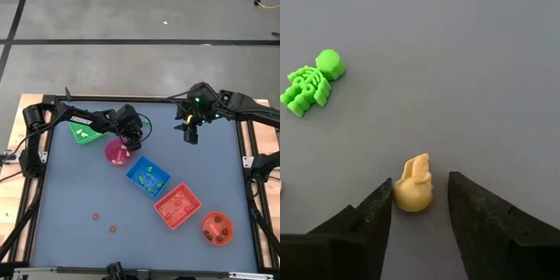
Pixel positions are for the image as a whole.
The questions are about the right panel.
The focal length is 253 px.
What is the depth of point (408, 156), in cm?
11.3
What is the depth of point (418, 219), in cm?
10.5
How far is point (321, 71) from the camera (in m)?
0.116
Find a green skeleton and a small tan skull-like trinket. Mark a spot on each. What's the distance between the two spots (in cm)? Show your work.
Green skeleton: at (310, 82), depth ≈ 11.5 cm
Small tan skull-like trinket: at (412, 186), depth ≈ 9.6 cm
Difference across the image ≈ 6.3 cm
Depth difference = 11.5 − 9.6 = 1.9 cm
Straight-line distance = √(difference across the image² + depth difference²) = √(6.3² + 1.9²) = 6.6 cm
